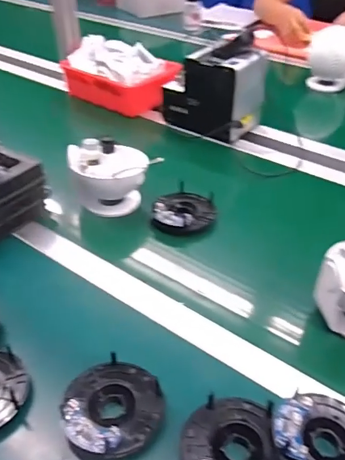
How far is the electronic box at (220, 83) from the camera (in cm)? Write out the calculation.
Edge pixels: (233, 34), (233, 143)
Physical span ≈ 22.0 cm
Span in pixels = 143 - 34 = 109 px
Focal length ≈ 440 px
Depth = focal length * physical span / span in pixels = 440 * 22.0 / 109 = 88.8 cm
